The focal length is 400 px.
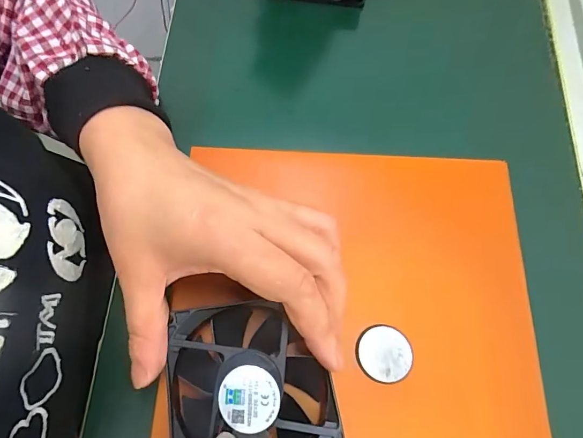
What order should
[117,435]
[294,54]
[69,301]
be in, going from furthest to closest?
1. [294,54]
2. [117,435]
3. [69,301]

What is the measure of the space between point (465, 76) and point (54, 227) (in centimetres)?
55.5

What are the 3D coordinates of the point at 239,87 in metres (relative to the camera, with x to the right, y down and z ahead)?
(-0.087, -0.215, 0.637)

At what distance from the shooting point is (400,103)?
2.053 feet

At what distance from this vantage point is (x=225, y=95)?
65.3cm

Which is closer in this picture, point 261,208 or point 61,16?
point 261,208

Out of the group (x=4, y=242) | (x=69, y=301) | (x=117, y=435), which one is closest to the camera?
(x=4, y=242)

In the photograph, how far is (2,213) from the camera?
0.548 feet

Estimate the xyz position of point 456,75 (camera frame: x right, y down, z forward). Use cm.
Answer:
(22.1, -19.6, 57.3)

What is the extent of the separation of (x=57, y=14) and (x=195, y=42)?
38.7 centimetres

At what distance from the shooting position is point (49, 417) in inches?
7.20

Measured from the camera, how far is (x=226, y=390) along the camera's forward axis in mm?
184

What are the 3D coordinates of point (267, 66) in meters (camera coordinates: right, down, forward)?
(-0.039, -0.229, 0.593)

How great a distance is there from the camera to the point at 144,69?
25.7 cm

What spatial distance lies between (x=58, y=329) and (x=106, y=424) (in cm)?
7.2

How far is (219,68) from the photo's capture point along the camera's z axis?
0.62m

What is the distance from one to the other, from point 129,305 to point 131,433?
8.9cm

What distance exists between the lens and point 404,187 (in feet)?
0.85

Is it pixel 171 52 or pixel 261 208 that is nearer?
pixel 261 208

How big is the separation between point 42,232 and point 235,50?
477mm

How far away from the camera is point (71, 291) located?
0.654 feet
